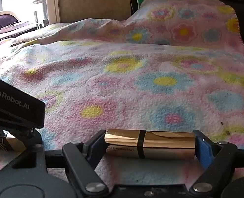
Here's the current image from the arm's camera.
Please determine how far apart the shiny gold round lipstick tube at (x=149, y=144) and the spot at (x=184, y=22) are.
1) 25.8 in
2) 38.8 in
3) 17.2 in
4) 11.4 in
3

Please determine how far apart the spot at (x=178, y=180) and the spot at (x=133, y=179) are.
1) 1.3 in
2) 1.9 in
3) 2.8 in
1

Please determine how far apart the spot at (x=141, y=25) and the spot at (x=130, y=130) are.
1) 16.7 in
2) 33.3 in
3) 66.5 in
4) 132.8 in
1

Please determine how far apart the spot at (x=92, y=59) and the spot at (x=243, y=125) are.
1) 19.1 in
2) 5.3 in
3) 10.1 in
3

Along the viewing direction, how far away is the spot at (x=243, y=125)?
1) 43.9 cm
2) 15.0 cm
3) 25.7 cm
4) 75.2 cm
2

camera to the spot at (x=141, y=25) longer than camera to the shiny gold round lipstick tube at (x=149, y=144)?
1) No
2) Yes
2

